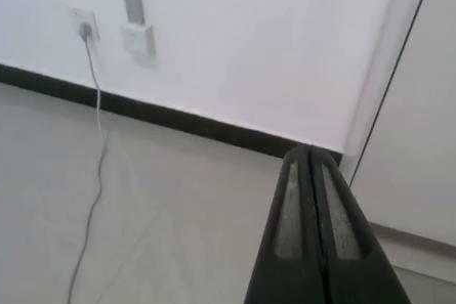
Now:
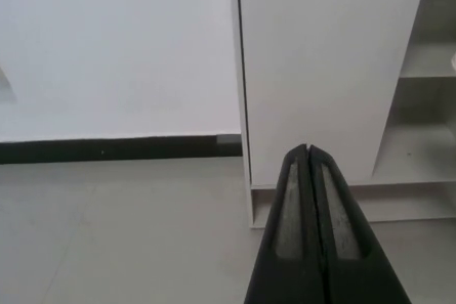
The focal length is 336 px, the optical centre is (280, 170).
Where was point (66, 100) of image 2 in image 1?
[196, 79]
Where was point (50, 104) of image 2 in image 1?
[182, 79]
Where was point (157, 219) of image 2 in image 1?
[242, 209]
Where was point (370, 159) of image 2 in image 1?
out of view
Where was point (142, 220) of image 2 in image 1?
[229, 205]
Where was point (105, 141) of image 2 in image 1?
[215, 123]
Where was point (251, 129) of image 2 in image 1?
[365, 166]
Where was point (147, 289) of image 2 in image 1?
[220, 271]
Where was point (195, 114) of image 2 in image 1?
[303, 122]
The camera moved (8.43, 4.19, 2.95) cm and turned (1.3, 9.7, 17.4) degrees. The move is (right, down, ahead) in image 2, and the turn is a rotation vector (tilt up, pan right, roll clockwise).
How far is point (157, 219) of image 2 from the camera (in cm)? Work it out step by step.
Same point in image 1: (242, 209)
Lens distortion: small
With the camera's turn undone = (242, 209) rotated by (-1.3, -9.7, -17.4) degrees = (199, 237)
Disparity in x = 199 - 157 = 42 px
Pixels from centre = 199 - 280 = -81 px
Depth = (focal length * move right - pixels from centre * move ahead) / disparity = (336 * 8.43 - (-81) * 2.95) / 42 = (2832.48 - (-238.95)) / 42 = 3071.43 / 42 = 73.1 cm
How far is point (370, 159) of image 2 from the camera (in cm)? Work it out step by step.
Same point in image 1: out of view, so can't triangulate
Estimated depth ≈ 59.6 cm
